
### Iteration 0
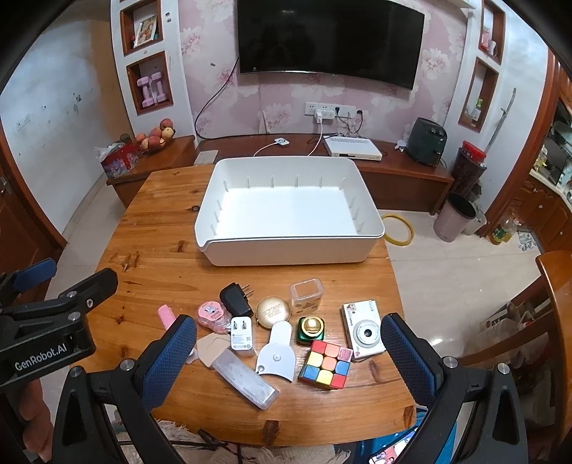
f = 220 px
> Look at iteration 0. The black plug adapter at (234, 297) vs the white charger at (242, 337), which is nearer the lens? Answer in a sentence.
Between the black plug adapter at (234, 297) and the white charger at (242, 337), the one that comes first in depth is the white charger.

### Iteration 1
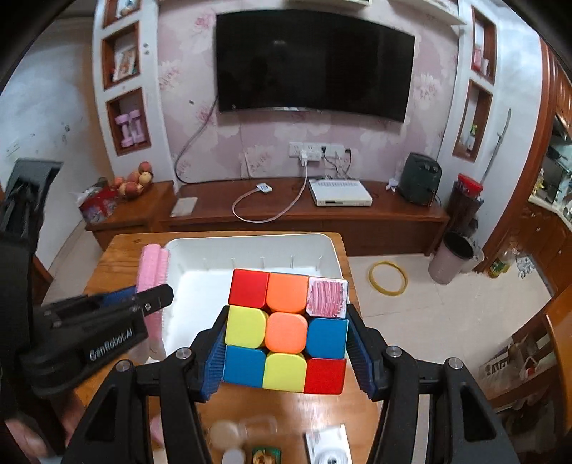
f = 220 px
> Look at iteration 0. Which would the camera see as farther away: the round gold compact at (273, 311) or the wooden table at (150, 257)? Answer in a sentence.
Of the round gold compact at (273, 311) and the wooden table at (150, 257), the camera is farther from the wooden table.
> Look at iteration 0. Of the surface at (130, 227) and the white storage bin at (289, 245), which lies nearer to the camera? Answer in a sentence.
Weighing the surface at (130, 227) against the white storage bin at (289, 245) for camera distance, the nearer is the white storage bin at (289, 245).

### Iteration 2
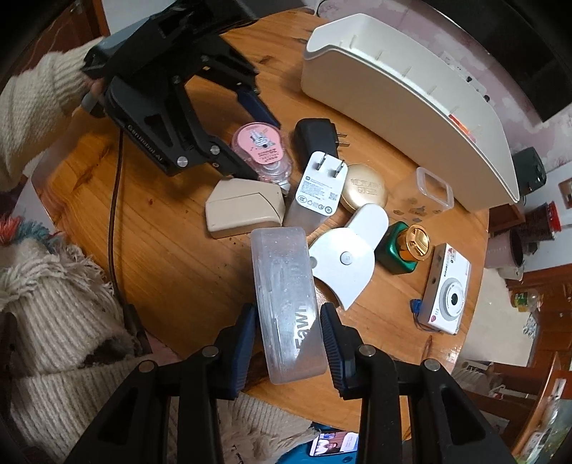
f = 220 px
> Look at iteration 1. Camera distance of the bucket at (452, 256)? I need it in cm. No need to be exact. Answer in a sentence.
From where the picture was taken, the bucket at (452, 256) is about 104 centimetres away.
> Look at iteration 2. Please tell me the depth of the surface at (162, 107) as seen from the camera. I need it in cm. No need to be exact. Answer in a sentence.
The picture puts the surface at (162, 107) at a depth of 9 centimetres.
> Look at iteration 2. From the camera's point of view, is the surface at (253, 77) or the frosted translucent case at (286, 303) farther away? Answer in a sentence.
Of the frosted translucent case at (286, 303) and the surface at (253, 77), the one sitting further away is the surface at (253, 77).
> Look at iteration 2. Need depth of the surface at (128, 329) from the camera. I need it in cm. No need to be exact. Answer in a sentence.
Measured from the camera, the surface at (128, 329) is 14 centimetres away.
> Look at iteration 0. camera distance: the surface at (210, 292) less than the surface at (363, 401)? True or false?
False.
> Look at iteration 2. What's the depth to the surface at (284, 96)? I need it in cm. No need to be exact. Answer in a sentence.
The camera is separated from the surface at (284, 96) by 21 centimetres.
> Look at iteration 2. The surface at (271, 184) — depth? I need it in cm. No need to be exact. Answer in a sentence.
The surface at (271, 184) lies at roughly 16 centimetres from the camera.
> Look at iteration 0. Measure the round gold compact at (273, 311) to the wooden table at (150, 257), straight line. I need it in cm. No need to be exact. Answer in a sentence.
From the round gold compact at (273, 311) to the wooden table at (150, 257) it is 28 centimetres.
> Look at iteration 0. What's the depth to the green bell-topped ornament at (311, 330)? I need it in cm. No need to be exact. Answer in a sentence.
The camera is separated from the green bell-topped ornament at (311, 330) by 28 centimetres.
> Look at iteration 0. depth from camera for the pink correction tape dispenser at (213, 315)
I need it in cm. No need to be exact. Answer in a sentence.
The camera is separated from the pink correction tape dispenser at (213, 315) by 30 centimetres.
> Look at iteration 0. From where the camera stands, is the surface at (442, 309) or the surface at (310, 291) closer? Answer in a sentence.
Weighing the surface at (442, 309) against the surface at (310, 291) for camera distance, the nearer is the surface at (310, 291).
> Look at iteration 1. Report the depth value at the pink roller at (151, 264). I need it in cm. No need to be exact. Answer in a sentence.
The estimated depth of the pink roller at (151, 264) from the camera is 16 centimetres.
